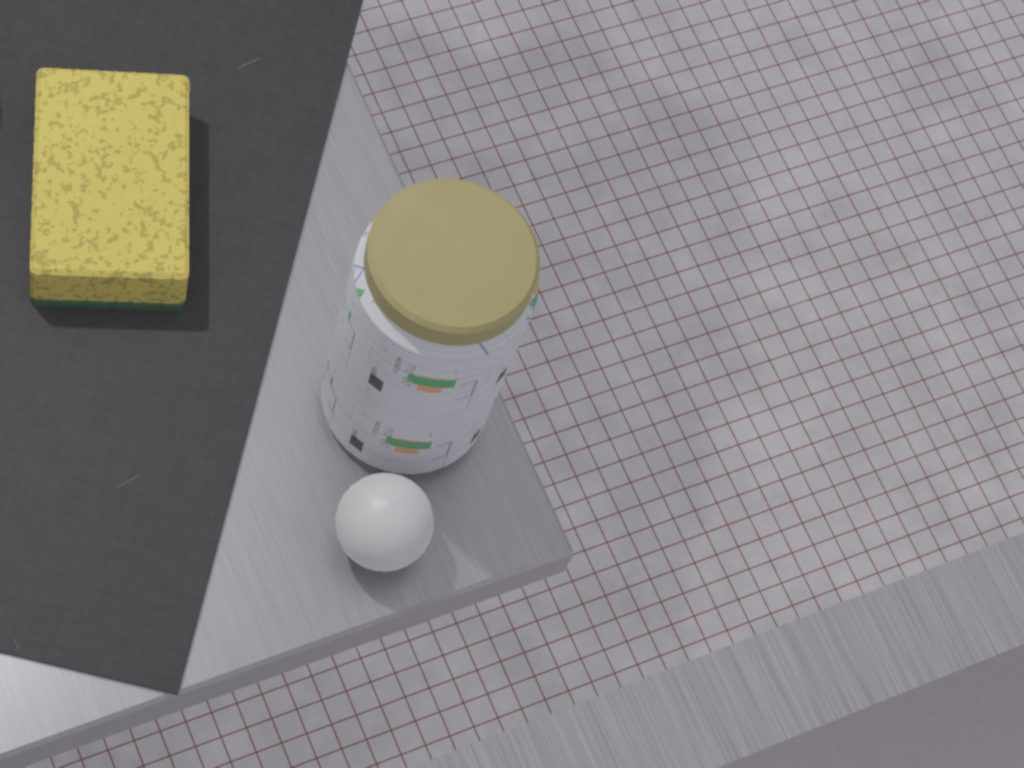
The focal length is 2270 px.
The depth gap between the jar at (429, 324) and the farther point (541, 330) is 3.6 feet.
From the camera's viewpoint, the farther of the sponge at (110, 190) and point (740, 629) is point (740, 629).
Of point (542, 252) and point (132, 253), the one in front from the camera's view is point (132, 253).
